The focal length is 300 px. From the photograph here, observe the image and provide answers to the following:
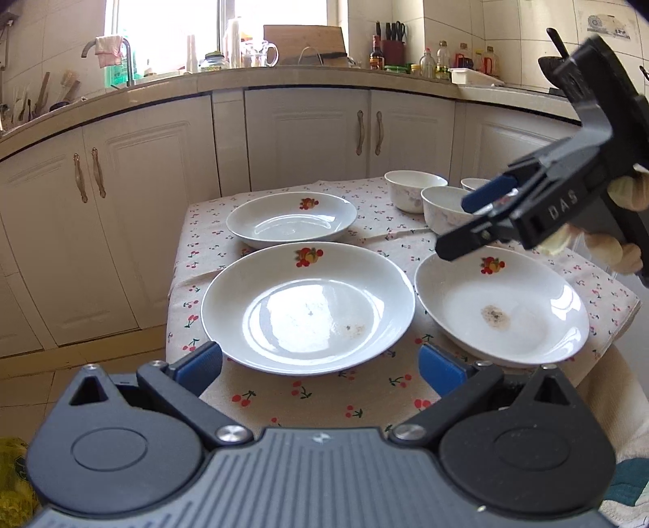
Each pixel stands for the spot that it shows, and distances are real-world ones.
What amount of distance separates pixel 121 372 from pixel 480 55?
198.6cm

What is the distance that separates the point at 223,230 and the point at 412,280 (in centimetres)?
28.2

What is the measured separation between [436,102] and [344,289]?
91.2 centimetres

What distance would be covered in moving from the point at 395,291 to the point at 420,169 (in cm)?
86.5

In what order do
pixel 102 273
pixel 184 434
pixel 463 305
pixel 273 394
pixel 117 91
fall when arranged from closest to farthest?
pixel 184 434 → pixel 273 394 → pixel 463 305 → pixel 117 91 → pixel 102 273

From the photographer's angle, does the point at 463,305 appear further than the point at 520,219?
Yes

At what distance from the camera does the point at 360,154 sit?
877mm

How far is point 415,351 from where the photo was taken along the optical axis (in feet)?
0.741

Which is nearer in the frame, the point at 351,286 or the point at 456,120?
the point at 351,286

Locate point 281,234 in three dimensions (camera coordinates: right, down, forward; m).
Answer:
(-0.055, -0.054, 0.415)

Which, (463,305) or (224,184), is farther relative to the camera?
(224,184)

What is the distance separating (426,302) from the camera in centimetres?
23.7

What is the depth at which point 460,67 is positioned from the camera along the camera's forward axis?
1.002 meters

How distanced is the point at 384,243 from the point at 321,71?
0.566 m

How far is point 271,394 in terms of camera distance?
19.7 centimetres

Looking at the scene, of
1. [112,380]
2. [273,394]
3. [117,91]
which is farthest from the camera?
[117,91]

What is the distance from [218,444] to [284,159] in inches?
32.65

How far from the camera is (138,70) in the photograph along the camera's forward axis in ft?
2.811

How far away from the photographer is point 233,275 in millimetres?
273

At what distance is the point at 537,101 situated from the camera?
1.827ft

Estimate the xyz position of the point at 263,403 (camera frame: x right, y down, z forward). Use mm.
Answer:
(-39, 89, 191)

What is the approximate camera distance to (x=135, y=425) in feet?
0.172

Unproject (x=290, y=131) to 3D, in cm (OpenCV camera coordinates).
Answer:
(-8.6, -38.7, 76.4)
